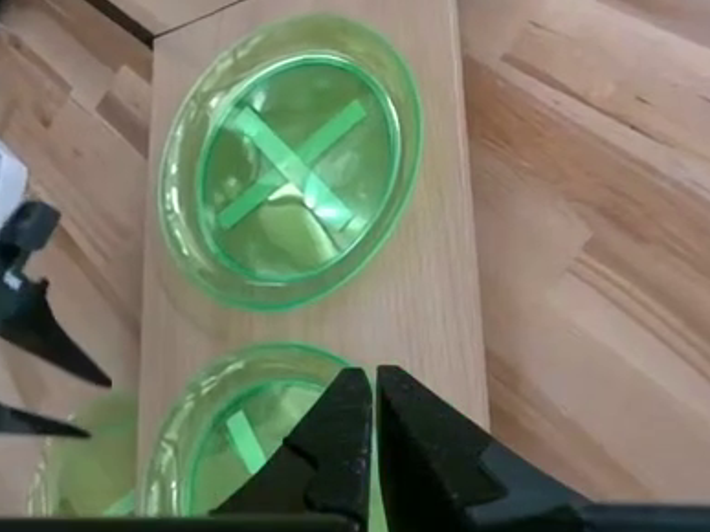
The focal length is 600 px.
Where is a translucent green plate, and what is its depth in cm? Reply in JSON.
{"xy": [292, 151], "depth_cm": 31.9}
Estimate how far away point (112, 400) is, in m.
0.416
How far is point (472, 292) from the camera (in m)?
0.263
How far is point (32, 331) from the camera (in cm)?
33.7
